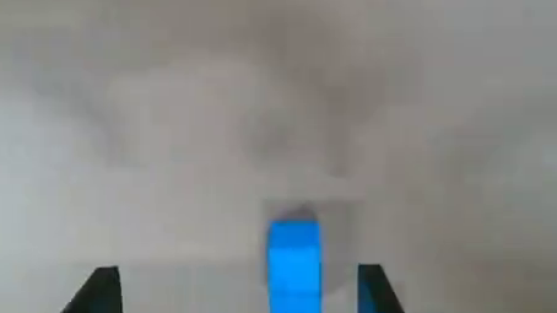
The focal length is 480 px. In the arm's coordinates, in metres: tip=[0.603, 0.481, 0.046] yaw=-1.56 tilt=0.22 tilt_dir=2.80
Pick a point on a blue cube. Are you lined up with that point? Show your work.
Blue cube: at (296, 276)
Going straight down, the gripper lands at: (254, 215)
Gap right in the image ≈ 0.017 m
Gap up in the image ≈ -0.010 m
Image right, in the arm's axes = (cos(yaw), sin(yaw)) = (cos(-1.56), sin(-1.56)) = (0.011, -1.000)
Image up, in the arm's axes = (-sin(yaw), cos(yaw)) = (1.000, 0.011)
Move = gap right × image right + gap up × image up = 0.017 × (0.011, -1.000) + (-0.010) × (1.000, 0.011) = (-0.010, -0.017) m
Goal = tip + move = (0.603, 0.481) + (-0.010, -0.017) = (0.593, 0.464) m
Distance to move = √((-0.010)² + (-0.017)²) = 0.01972 m
Lined up (within 0.02 m)? 0.01972 < 0.02, so yes
